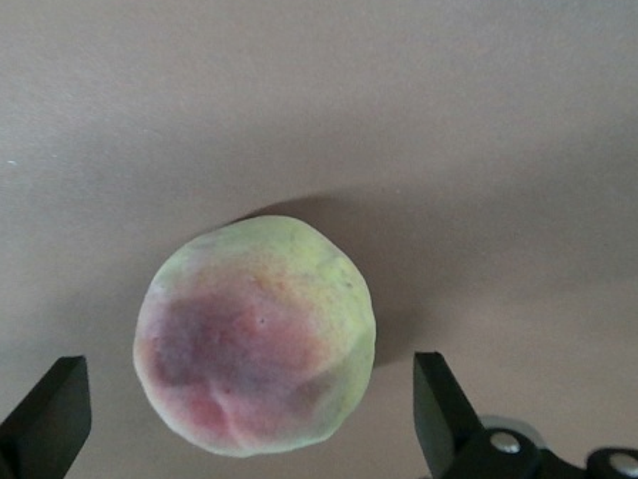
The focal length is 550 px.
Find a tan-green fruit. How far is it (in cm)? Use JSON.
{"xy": [258, 331], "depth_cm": 15.0}
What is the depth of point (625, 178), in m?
0.185
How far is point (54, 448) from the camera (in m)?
0.127
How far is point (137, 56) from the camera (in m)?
0.199
